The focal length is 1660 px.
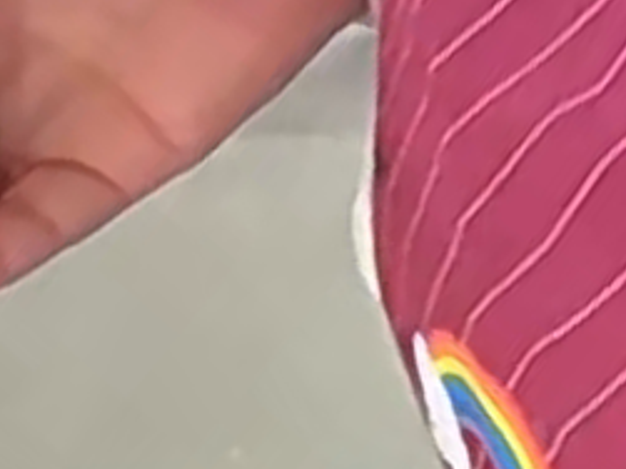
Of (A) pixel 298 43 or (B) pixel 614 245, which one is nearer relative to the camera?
(B) pixel 614 245

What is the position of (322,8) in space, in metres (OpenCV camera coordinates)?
(0.002, -0.047, 0.350)

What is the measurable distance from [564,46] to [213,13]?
0.454 feet

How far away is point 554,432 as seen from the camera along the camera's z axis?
0.21 metres

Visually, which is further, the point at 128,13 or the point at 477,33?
the point at 128,13

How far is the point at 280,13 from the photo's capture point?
0.35 meters

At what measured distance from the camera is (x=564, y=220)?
21.3 cm

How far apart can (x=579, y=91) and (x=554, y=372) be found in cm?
3.6

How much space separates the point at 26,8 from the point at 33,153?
0.107ft

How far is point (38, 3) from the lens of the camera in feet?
1.15

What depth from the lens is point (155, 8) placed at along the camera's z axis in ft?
1.13

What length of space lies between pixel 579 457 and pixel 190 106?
15.6cm

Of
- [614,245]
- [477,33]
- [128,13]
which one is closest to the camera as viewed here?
[614,245]

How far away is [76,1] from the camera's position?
349mm

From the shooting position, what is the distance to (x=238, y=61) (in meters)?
0.34

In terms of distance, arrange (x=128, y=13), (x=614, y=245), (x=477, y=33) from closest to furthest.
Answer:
1. (x=614, y=245)
2. (x=477, y=33)
3. (x=128, y=13)

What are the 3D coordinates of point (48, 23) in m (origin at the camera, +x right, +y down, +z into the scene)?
(-0.056, -0.045, 0.349)

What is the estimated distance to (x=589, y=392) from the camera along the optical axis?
20.8 centimetres

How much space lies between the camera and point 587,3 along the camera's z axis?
0.707 ft

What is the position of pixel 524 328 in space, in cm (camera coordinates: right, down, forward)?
(2.7, 1.2, 22.1)

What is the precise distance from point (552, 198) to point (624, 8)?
25 mm

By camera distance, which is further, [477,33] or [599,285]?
[477,33]

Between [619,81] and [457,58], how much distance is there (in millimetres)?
35
